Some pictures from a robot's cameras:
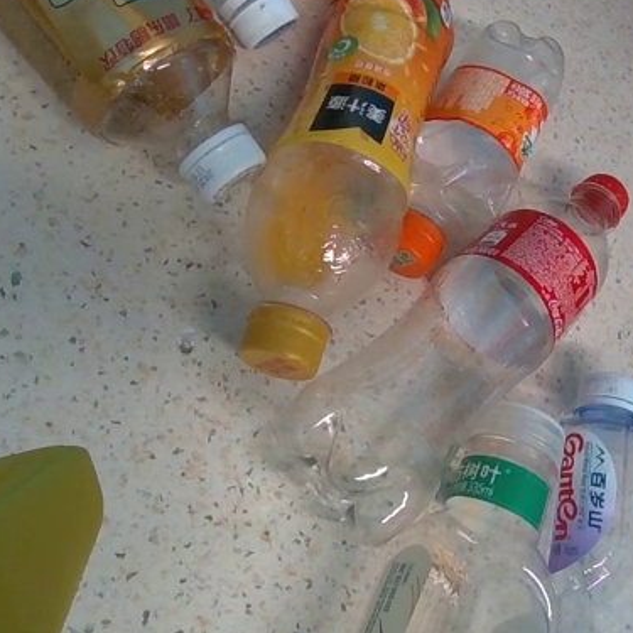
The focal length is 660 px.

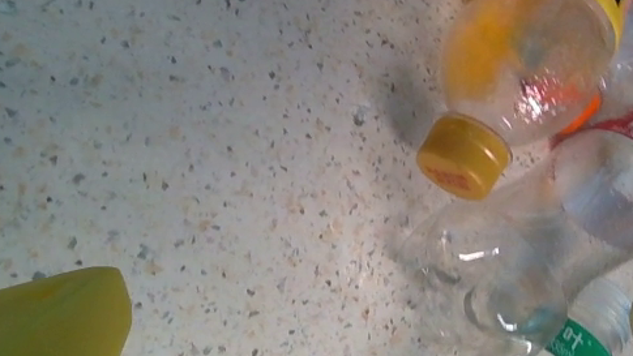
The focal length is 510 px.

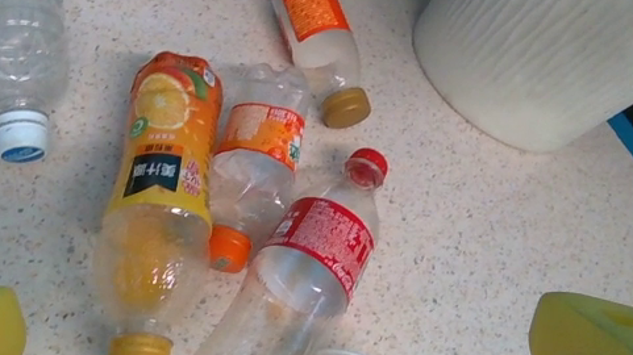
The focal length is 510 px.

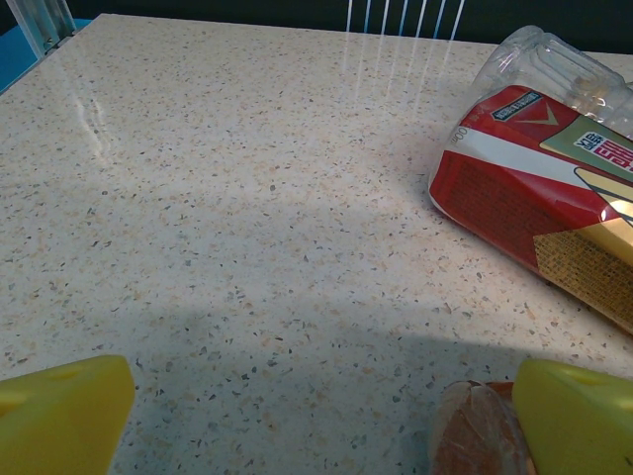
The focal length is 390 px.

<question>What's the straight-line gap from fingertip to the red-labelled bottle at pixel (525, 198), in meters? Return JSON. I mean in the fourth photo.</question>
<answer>{"value_m": 0.129}</answer>
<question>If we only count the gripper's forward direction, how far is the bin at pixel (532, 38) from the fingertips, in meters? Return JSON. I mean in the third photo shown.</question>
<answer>{"value_m": 0.364}</answer>
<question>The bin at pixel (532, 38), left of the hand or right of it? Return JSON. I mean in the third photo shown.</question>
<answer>{"value": "right"}</answer>
